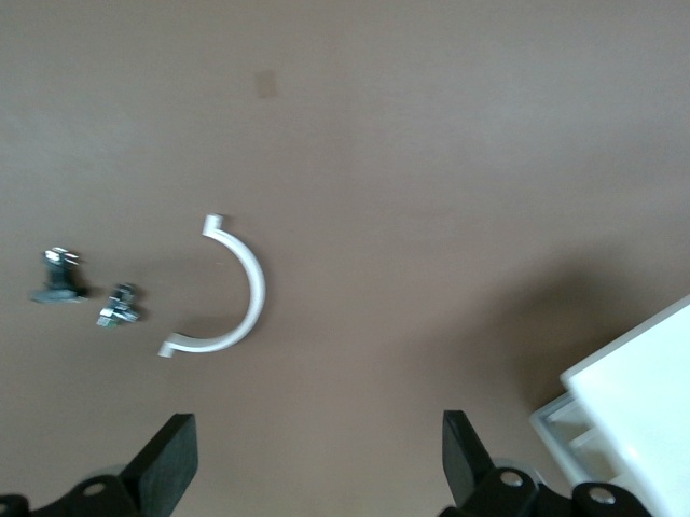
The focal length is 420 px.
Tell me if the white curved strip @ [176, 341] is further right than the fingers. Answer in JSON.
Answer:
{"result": false}
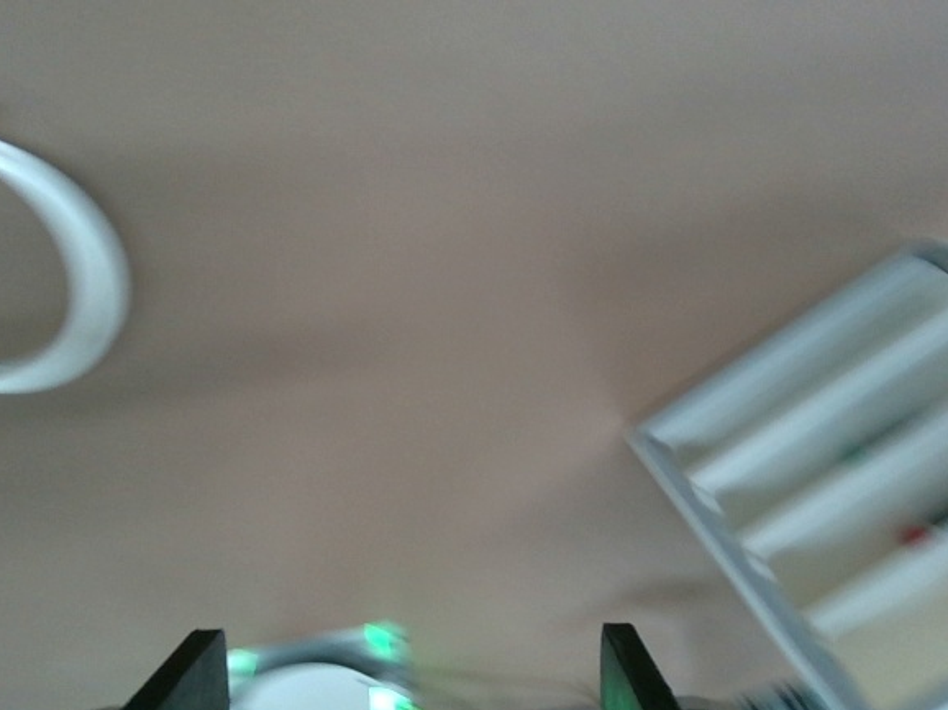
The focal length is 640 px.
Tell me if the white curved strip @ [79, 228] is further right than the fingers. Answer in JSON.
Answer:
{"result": false}
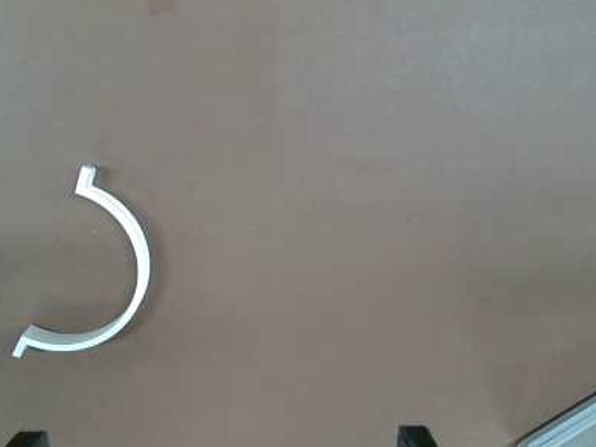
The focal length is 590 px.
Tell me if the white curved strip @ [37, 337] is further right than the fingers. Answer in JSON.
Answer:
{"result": false}
